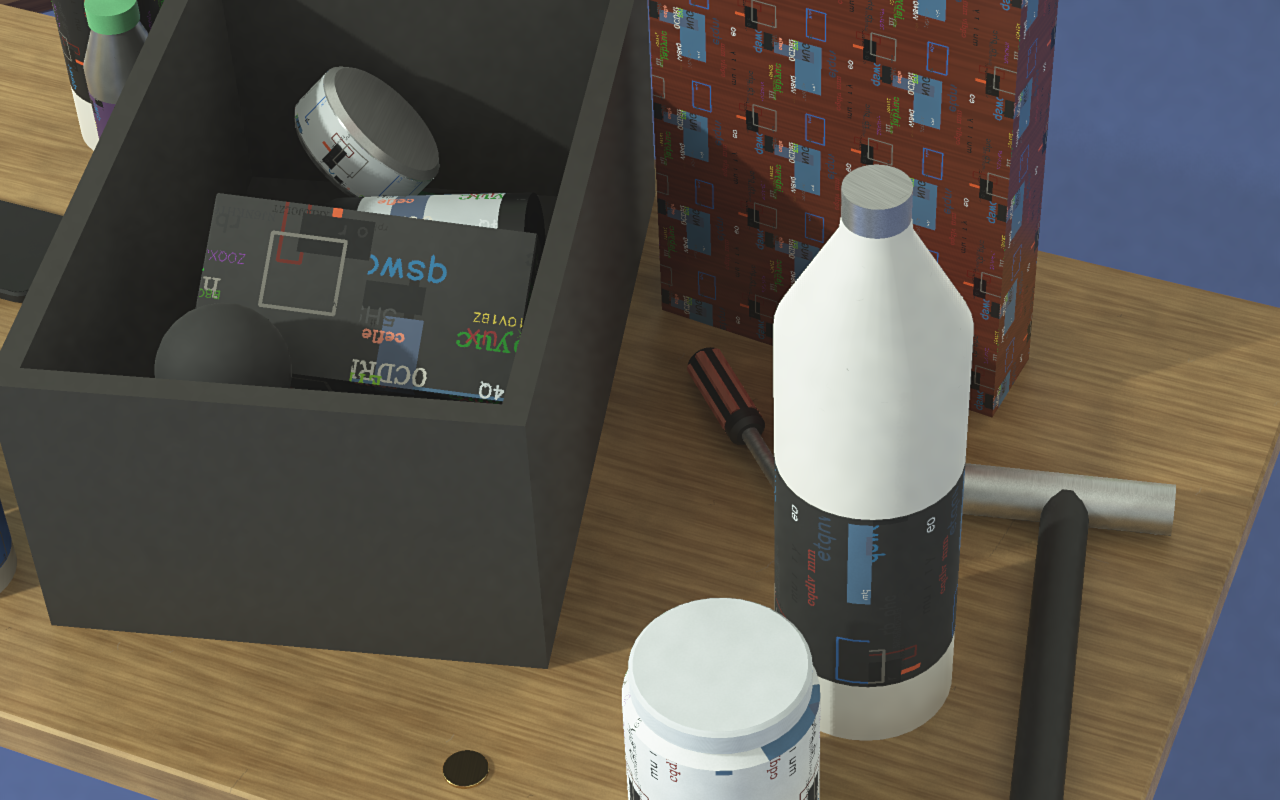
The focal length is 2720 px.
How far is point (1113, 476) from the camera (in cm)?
145.0
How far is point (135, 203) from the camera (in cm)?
144.4
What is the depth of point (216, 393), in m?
1.27
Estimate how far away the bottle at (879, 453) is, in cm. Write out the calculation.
True size ≈ 8.6 cm
Edge pixels: (774, 453), (965, 453)
Size in pixels = 965 − 774 = 191 px
Distance from the camera = focal length × true size / size in pixels = 2720 × 8.6 / 191 = 122.5 cm
